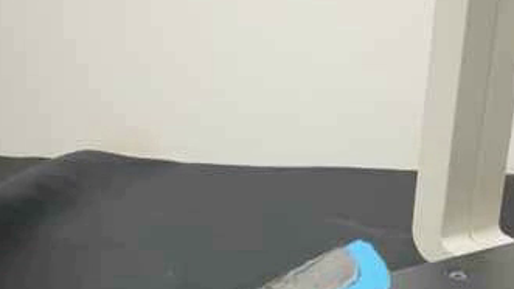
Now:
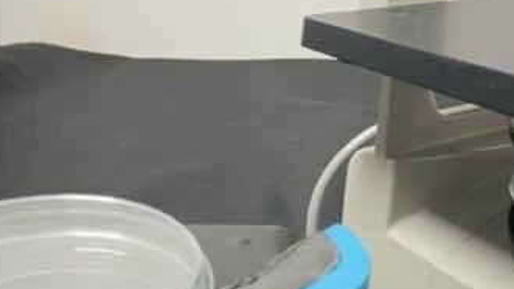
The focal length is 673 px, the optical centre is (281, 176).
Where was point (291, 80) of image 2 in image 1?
[334, 206]
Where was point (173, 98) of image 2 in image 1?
[219, 222]
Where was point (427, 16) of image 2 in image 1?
[484, 287]
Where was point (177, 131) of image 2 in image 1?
[224, 263]
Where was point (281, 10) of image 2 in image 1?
[325, 126]
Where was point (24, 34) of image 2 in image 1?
[79, 140]
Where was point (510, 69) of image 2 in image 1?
out of view
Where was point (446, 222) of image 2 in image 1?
out of view
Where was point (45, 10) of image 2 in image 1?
[101, 118]
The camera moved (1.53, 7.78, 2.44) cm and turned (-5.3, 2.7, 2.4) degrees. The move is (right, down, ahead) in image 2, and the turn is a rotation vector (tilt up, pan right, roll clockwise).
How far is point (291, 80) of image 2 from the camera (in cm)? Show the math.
In image 1: (334, 206)
Lens distortion: small
With the camera's turn undone = (334, 206) rotated by (5.3, -2.7, -2.4) degrees = (302, 142)
Parallax in y = 142 - 80 = 62 px
Pixels from centre = 142 - 176 = -34 px
Depth = (focal length * move down - pixels from centre * move ahead) / parallax = (673 * 7.78 - (-34) * 2.44) / 62 = (5235.94 - (-82.96)) / 62 = 5318.9 / 62 = 85.8 cm
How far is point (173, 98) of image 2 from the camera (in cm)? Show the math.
In image 1: (219, 222)
Lens distortion: small
With the camera's turn undone = (219, 222) rotated by (5.3, -2.7, -2.4) degrees = (188, 163)
Parallax in y = 163 - 98 = 65 px
Pixels from centre = 163 - 176 = -13 px
Depth = (focal length * move down - pixels from centre * move ahead) / parallax = (673 * 7.78 - (-13) * 2.44) / 65 = (5235.94 - (-31.72)) / 65 = 5267.66 / 65 = 81.0 cm
